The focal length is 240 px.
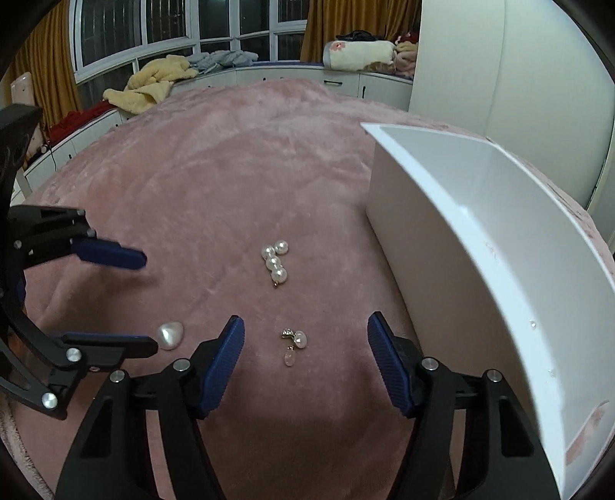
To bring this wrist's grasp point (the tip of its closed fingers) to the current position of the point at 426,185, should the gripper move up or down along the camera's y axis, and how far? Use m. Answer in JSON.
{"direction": "up", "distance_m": 0.074}

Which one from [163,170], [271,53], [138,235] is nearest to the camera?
[138,235]

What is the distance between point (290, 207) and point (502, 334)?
0.209 meters

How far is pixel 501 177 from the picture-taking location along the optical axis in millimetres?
189

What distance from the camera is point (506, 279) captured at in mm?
71

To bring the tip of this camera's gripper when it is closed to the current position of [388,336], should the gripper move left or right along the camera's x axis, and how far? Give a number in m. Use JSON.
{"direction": "right", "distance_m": 0.033}

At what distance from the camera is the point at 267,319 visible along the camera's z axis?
160 millimetres

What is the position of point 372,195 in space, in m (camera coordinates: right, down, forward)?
(0.062, -0.057, 0.214)

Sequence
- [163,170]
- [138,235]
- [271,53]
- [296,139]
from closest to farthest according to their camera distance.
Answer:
[138,235], [163,170], [296,139], [271,53]

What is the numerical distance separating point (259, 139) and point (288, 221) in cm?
16.9

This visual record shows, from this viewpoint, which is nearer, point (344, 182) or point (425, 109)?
point (344, 182)

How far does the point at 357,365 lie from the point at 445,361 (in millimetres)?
57

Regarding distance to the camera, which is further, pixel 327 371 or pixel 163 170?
pixel 163 170

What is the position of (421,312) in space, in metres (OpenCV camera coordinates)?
(0.078, 0.038, 0.144)

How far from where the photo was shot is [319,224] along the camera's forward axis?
0.220 metres

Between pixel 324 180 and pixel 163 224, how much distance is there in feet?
0.599

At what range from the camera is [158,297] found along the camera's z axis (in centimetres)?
16.0

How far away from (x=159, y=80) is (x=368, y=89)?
4.527ft

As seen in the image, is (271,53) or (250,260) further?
(271,53)

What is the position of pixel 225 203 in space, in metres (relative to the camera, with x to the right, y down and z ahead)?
(-0.083, -0.053, 0.225)

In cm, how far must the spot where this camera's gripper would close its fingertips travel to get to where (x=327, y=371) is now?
4.0

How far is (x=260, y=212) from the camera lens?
226 millimetres

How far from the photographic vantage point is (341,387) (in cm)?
13.1

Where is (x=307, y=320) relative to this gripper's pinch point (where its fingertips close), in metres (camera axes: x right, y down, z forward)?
(-0.001, 0.009, 0.031)

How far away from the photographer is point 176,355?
0.137 metres

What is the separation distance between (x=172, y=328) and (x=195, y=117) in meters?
0.353

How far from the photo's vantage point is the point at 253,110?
0.394 m
